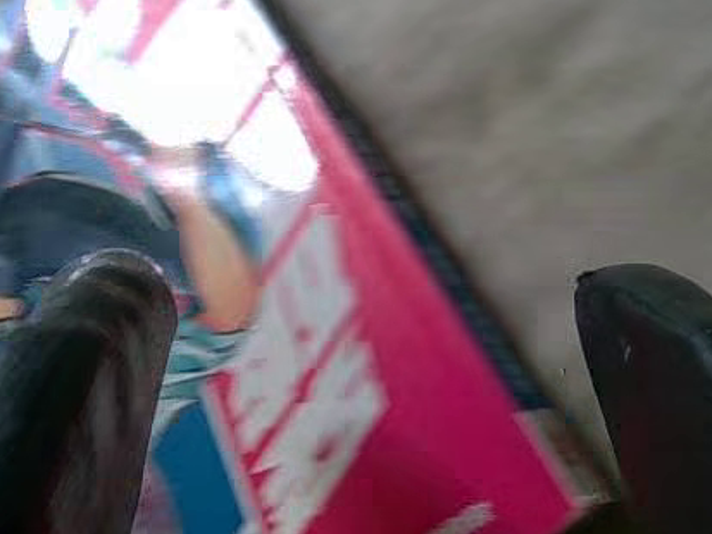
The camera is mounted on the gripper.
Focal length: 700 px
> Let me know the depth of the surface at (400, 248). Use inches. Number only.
4.9
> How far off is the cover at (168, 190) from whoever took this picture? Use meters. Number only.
0.155
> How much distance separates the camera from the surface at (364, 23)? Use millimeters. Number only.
153
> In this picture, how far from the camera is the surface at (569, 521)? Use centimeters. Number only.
9.8
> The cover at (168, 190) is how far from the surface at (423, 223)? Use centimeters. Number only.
6.1
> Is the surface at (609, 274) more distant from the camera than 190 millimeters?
no
